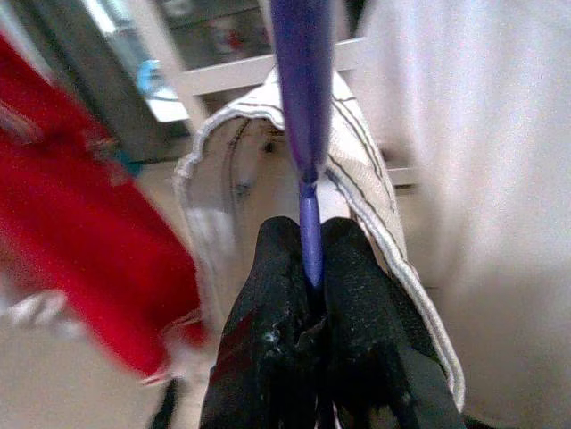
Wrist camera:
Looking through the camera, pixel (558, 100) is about 0.20 m away.
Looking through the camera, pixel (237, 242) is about 0.15 m away.
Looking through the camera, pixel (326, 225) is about 0.09 m away.
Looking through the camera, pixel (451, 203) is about 0.31 m away.
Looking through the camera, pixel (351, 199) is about 0.09 m away.
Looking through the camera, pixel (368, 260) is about 0.07 m away.
